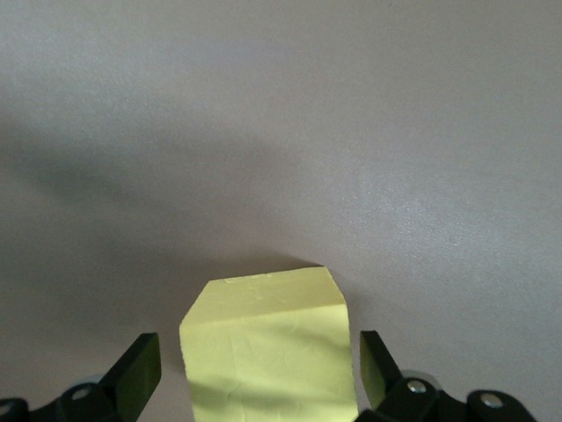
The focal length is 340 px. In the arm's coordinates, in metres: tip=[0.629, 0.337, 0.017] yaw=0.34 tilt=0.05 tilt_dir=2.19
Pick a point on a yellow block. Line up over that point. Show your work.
Yellow block: at (266, 349)
Where the gripper would land: (260, 336)
Offset right in the image ≈ 0.005 m
Offset up in the image ≈ 0.012 m, after correcting for the viewing angle (in raw pixels, the point is below the landing spot)
Image right, in the arm's axes = (cos(yaw), sin(yaw)) = (cos(0.34), sin(0.34)) = (0.943, 0.333)
Image up, in the arm's axes = (-sin(yaw), cos(yaw)) = (-0.333, 0.943)
Move = offset right * image right + offset up * image up = 0.005 * (0.943, 0.333) + 0.012 * (-0.333, 0.943) = (0.001, 0.013) m
Goal = tip + move = (0.629, 0.337) + (0.001, 0.013) = (0.630, 0.350) m
Distance to move = sqrt(0.001^2 + 0.013^2) = 0.013 m
Lined up before the move (within 0.02 m)? 0.013 < 0.02, so yes
